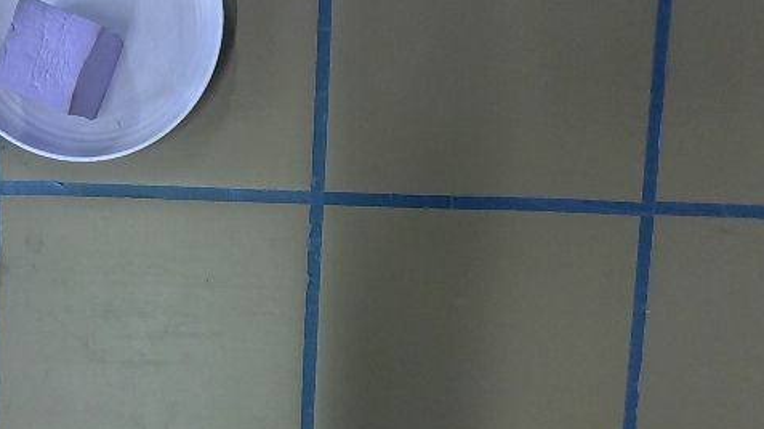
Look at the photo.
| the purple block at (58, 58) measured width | 7.4cm. |
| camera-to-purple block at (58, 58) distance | 47.8cm. |
